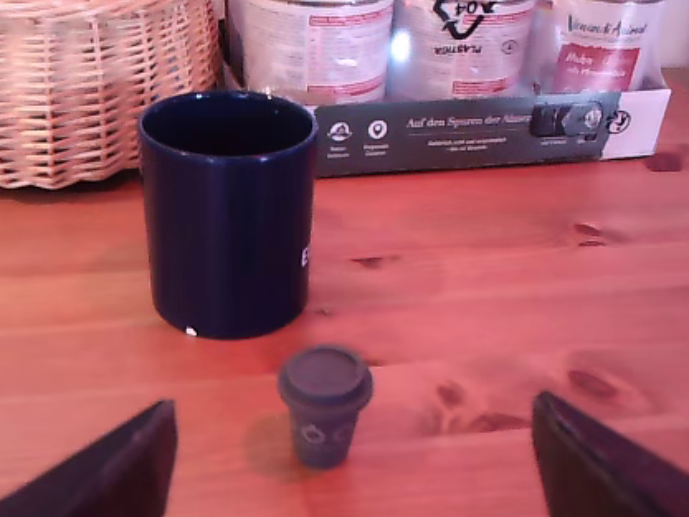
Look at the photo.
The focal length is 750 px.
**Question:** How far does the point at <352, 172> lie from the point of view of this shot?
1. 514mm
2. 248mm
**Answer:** 1

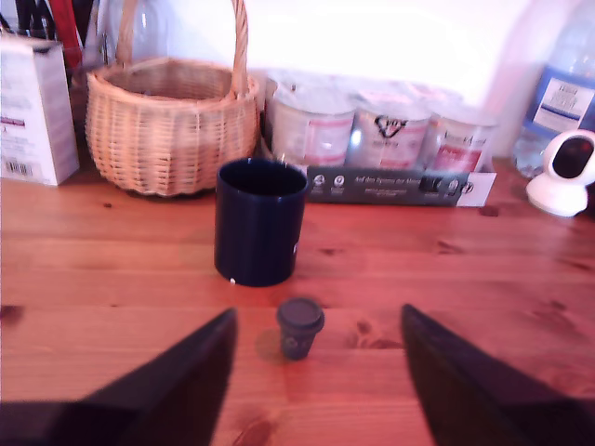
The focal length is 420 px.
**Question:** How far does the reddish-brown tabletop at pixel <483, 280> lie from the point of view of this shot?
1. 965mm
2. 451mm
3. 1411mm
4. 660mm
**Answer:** 2

